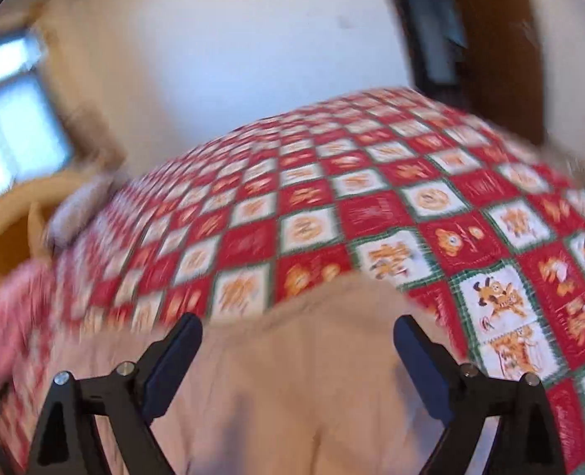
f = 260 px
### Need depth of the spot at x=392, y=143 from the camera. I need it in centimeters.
Its depth is about 49.4 cm.

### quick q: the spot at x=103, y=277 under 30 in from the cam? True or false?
true

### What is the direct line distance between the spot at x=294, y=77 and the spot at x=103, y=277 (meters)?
Somewhere around 1.831 m.

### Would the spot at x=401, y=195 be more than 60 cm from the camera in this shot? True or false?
false

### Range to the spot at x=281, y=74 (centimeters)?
Roughly 165.6 cm.

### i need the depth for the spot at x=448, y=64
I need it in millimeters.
About 2558 mm.

